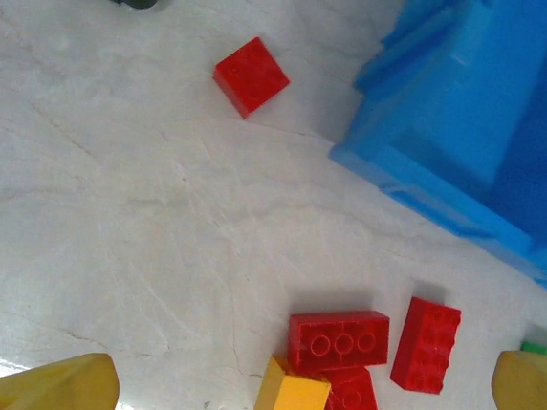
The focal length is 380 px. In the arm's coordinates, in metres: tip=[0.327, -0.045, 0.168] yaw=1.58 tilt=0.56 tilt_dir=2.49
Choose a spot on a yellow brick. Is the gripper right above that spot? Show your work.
Yellow brick: at (290, 405)
Going straight down, the gripper lands at: (215, 283)
Gap right in the picture ~ 0.038 m
Gap up in the picture ~ -0.069 m
Picture right, in the arm's axes = (cos(yaw), sin(yaw)) = (cos(1.58), sin(1.58)) = (-0.009, 1.000)
Picture up, in the arm's axes = (-sin(yaw), cos(yaw)) = (-1.000, -0.009)
Move = gap right * picture right + gap up * picture up = 0.038 * (-0.009, 1.000) + (-0.069) * (-1.000, -0.009) = (0.069, 0.039) m
Target = tip + move = (0.327, -0.045) + (0.069, 0.039) = (0.396, -0.006) m
Distance to move = sqrt(0.069**2 + 0.039**2) = 0.079 m
Lined up (within 0.02 m)? 0.079 >= 0.02, so no
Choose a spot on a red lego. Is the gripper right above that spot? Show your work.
Red lego: at (250, 75)
Going straight down, the gripper lands at: (215, 283)
Gap right in the picture ~ 0.018 m
Gap up in the picture ~ 0.122 m
Picture right, in the arm's axes = (cos(yaw), sin(yaw)) = (cos(1.58), sin(1.58)) = (-0.009, 1.000)
Picture up, in the arm's axes = (-sin(yaw), cos(yaw)) = (-1.000, -0.009)
Move = gap right * picture right + gap up * picture up = 0.018 * (-0.009, 1.000) + 0.122 * (-1.000, -0.009) = (-0.122, 0.017) m
Target = tip + move = (0.327, -0.045) + (-0.122, 0.017) = (0.205, -0.028) m
Distance to move = sqrt((-0.122)**2 + 0.017**2) = 0.123 m
Lined up (within 0.02 m)? 0.123 >= 0.02, so no
